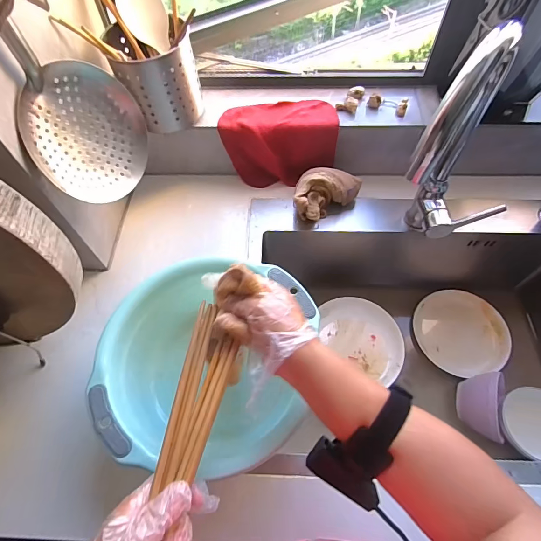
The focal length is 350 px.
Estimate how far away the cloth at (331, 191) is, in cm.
61.5
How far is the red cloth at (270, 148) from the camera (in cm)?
64.7
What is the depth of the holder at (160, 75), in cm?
56.9
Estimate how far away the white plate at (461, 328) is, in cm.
72.3
